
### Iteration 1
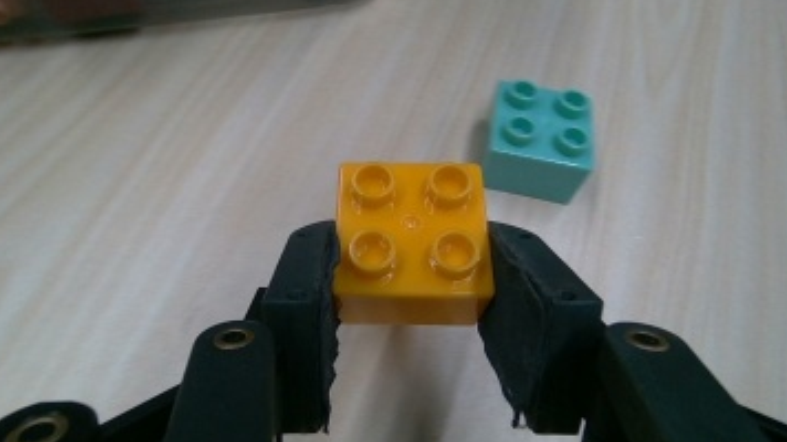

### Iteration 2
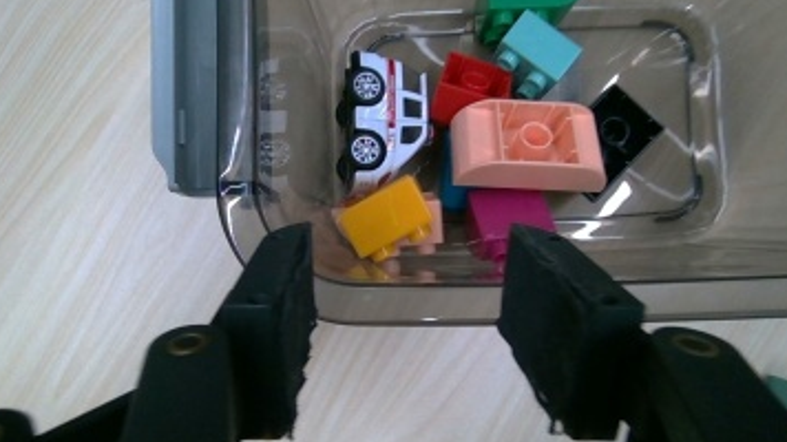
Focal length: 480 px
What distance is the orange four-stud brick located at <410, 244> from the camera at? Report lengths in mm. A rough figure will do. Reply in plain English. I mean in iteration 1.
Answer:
Approximately 96 mm.
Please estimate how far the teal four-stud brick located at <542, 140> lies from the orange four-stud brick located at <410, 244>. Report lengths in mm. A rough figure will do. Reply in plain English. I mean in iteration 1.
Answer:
Around 76 mm.
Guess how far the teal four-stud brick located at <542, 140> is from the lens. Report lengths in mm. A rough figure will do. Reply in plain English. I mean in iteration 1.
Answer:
Roughly 149 mm.
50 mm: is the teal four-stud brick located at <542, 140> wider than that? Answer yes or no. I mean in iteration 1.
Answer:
no
